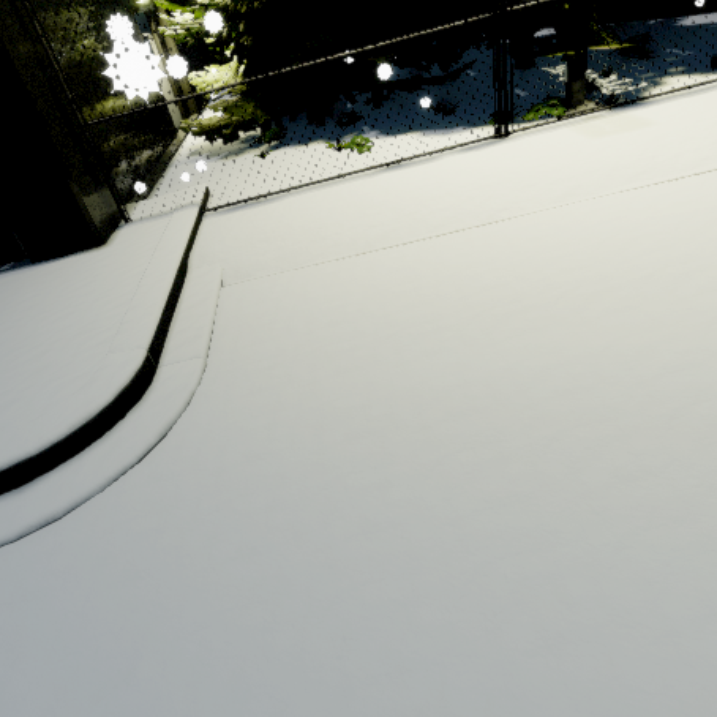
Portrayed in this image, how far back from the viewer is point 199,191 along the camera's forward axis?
689 cm

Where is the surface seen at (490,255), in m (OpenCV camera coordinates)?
(1.16, -0.93, 4.58)

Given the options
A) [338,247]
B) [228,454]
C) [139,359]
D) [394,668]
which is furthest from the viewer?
[338,247]

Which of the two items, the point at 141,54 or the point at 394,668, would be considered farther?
the point at 394,668

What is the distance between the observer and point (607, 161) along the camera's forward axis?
5481 mm

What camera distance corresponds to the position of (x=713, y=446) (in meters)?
2.71

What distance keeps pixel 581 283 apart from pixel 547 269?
339mm

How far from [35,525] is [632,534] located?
126 inches

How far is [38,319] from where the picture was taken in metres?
4.66

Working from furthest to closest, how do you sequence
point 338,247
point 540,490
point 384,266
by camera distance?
point 338,247 > point 384,266 > point 540,490

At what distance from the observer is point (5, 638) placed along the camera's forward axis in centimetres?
246

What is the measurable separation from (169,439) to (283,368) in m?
0.96

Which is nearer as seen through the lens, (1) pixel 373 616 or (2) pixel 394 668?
(2) pixel 394 668

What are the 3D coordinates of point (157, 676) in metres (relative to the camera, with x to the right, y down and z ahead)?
(-0.89, 1.40, 2.24)

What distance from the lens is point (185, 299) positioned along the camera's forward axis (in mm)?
4824

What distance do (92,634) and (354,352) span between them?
7.60ft

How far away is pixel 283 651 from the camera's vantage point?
7.34 ft

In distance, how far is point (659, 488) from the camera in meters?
2.56

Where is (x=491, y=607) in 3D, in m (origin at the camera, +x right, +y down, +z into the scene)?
(0.56, 1.05, 2.27)

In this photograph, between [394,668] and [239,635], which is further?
[239,635]

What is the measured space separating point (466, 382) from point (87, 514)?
8.19 ft

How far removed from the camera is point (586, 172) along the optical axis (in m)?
5.40

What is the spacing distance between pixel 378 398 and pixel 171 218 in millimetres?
4321
